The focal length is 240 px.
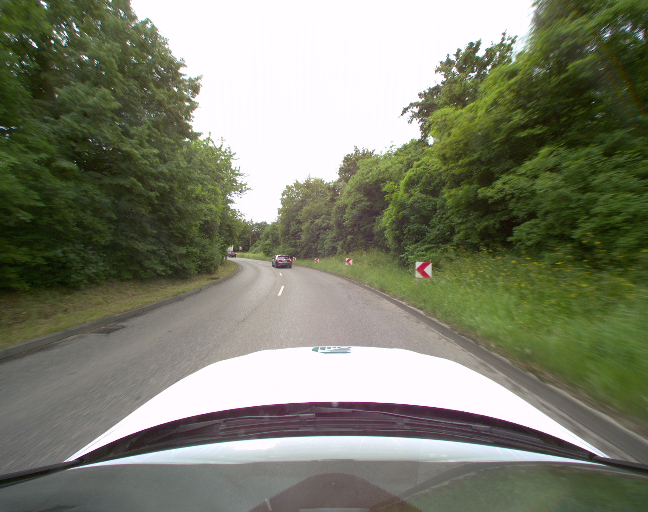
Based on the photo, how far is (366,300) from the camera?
26.7 feet

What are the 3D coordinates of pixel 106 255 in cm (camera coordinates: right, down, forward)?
(-806, 5, 881)

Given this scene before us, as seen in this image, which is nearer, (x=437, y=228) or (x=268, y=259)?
(x=437, y=228)

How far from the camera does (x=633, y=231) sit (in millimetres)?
5040

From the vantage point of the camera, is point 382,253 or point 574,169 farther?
point 382,253

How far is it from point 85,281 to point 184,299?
2.69 meters

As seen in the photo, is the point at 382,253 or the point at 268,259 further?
the point at 268,259

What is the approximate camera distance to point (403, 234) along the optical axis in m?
13.9

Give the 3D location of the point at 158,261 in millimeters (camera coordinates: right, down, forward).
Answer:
(-7334, 287, 10466)

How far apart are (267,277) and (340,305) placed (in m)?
11.0

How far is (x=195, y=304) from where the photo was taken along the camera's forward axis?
788 cm

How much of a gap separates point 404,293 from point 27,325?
28.9ft

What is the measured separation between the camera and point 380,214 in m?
21.5

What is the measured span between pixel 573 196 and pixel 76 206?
12381mm

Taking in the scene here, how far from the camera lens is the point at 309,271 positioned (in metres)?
22.5

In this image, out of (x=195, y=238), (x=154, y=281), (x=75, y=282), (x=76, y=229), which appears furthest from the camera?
(x=195, y=238)

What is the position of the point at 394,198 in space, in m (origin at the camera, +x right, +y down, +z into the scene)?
(3.44, -2.91, 12.66)

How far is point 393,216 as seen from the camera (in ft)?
45.9

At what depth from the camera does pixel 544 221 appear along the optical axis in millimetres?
6112

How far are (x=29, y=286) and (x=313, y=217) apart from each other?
30.2 m

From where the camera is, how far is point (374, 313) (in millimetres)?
6307

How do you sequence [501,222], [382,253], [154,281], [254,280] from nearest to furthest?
[501,222] → [154,281] → [254,280] → [382,253]

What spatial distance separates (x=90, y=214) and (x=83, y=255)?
127 centimetres
